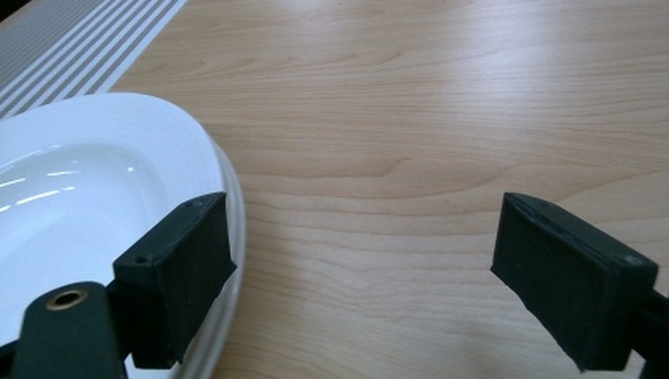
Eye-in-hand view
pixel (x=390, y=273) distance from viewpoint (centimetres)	15.1
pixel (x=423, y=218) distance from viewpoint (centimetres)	16.3
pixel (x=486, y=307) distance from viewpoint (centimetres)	13.5
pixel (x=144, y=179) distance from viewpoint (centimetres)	16.3
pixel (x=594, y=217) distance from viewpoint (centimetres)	14.6
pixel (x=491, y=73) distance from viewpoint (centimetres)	20.9
